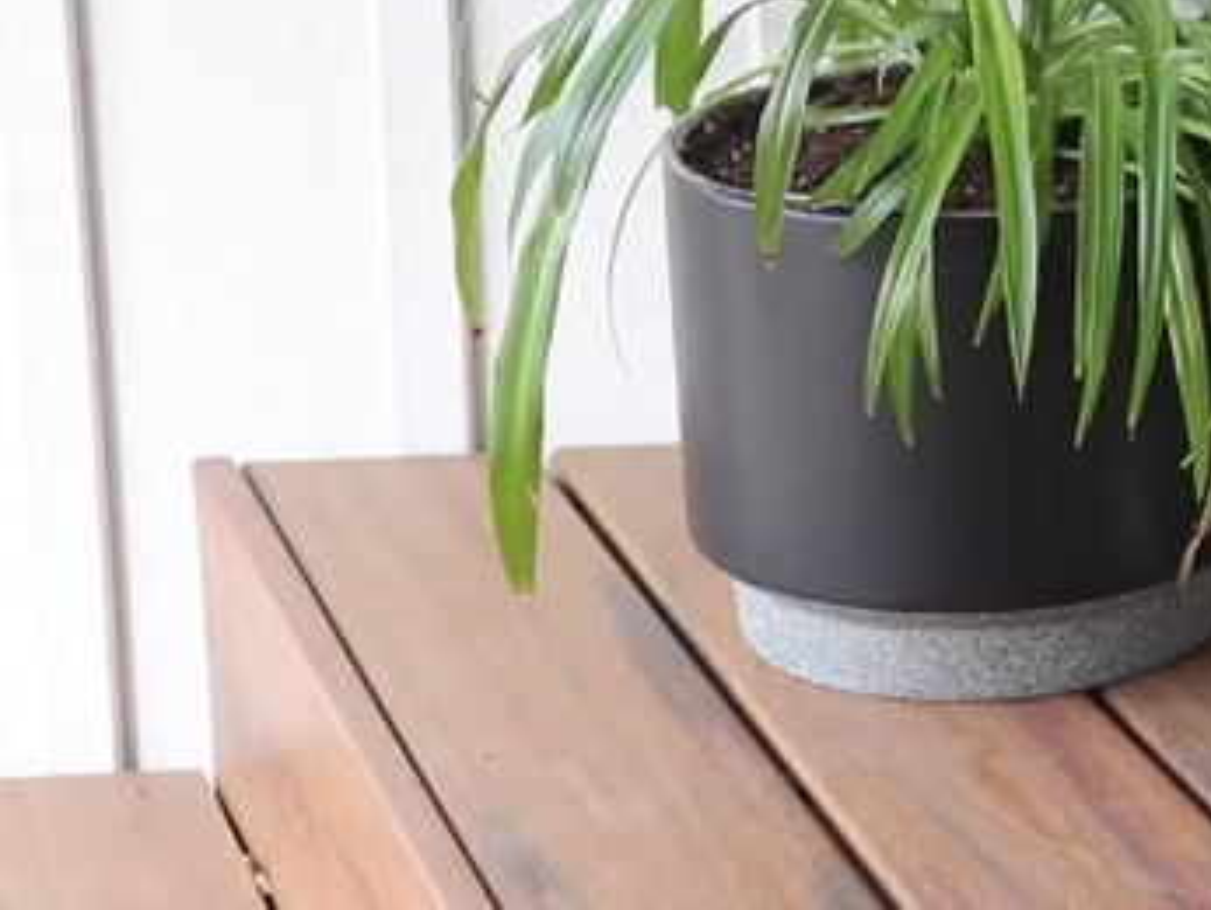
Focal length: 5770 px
Find the distance between the black plant pot @ 946,502 and the camera. [cm] Leave out the unit.
182
does the camera sit more than 100 cm from the spot at 278,526
Yes.
Determine whether the spot at 250,243 is positioned at a distance of less than 400 cm from the camera.
Yes.
How far away from the viewer does the spot at 155,61 sit? [cm] Leave out the unit.
201
